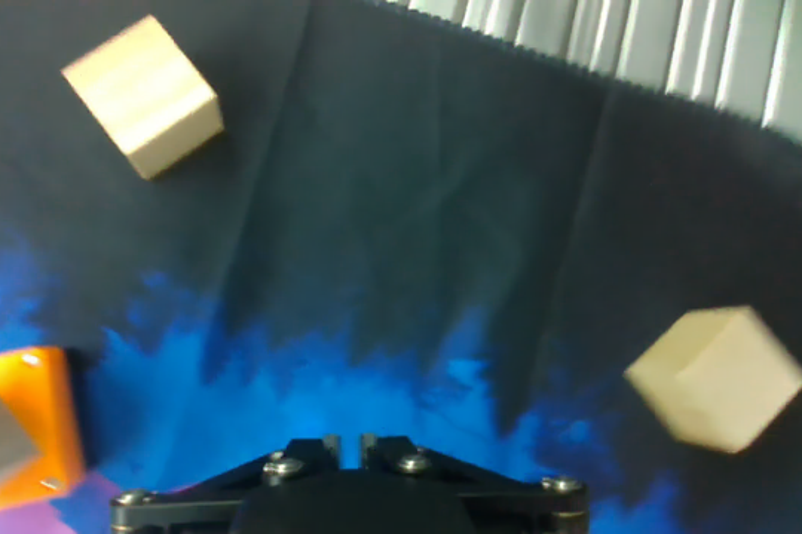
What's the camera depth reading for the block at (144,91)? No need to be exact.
38 cm

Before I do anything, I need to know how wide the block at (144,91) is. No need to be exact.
6 cm

